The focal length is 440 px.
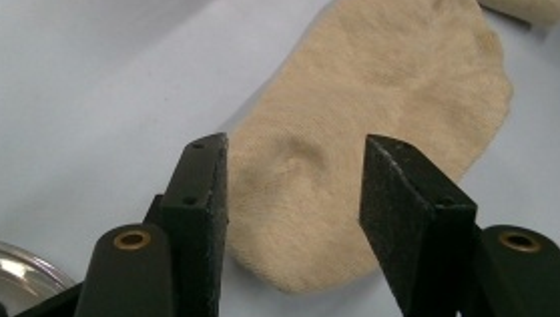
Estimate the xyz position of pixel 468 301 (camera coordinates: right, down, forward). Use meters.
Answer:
(0.032, 0.025, 0.076)

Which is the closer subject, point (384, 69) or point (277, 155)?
point (277, 155)

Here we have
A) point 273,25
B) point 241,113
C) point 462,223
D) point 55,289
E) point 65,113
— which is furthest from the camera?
point 273,25

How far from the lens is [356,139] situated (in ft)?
0.54

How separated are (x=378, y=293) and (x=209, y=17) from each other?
122 mm

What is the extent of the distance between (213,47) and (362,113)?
0.06 m

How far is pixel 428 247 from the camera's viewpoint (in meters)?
0.08

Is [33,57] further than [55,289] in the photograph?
Yes

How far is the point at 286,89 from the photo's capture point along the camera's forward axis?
0.17 meters

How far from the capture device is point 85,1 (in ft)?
0.52

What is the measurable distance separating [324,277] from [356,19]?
0.372ft

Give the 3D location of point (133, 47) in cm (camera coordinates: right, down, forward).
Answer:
(-5.4, -4.1, 15.7)

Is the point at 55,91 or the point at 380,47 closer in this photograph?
the point at 55,91

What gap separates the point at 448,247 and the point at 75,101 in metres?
0.12

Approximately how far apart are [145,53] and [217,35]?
30 millimetres

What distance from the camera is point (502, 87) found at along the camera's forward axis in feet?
0.62

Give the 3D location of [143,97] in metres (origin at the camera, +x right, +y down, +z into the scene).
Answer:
(-0.048, -0.022, 0.151)

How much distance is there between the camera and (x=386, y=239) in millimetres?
91

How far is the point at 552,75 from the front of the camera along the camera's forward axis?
0.741 feet

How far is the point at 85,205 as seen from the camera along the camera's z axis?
13.0 cm

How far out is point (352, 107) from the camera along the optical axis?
171 millimetres

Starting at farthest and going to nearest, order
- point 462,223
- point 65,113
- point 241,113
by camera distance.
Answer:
point 241,113 > point 65,113 > point 462,223

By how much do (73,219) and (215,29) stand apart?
91 millimetres
